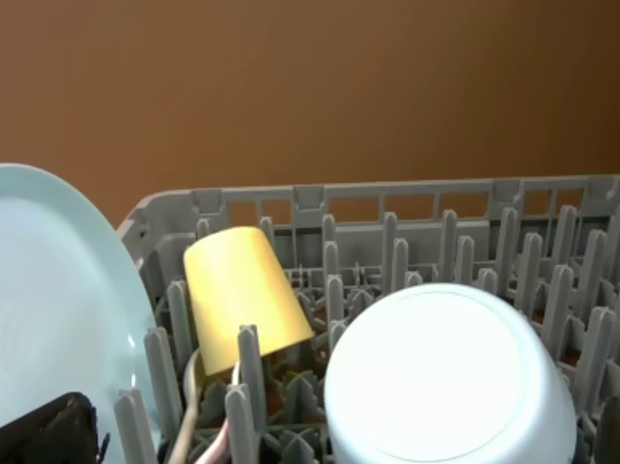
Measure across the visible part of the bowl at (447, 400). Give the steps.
Real size ≈ 10.6 cm
Opposite edges: (325, 400), (571, 400)
Size in pixels = 571 − 325 = 246 px
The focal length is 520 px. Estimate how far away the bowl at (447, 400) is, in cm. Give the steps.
Depth = focal length × real size / size in pixels = 520 × 10.6 / 246 = 22.4 cm
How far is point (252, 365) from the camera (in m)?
0.30
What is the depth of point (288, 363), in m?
0.39
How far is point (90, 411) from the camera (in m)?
0.09
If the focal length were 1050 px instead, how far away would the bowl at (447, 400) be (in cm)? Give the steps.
Depth = focal length × real size / size in pixels = 1050 × 10.6 / 246 = 45.2 cm
